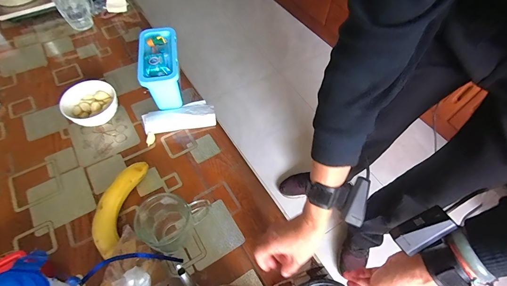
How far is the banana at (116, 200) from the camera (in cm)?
53.0
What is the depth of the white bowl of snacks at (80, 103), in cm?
63.8
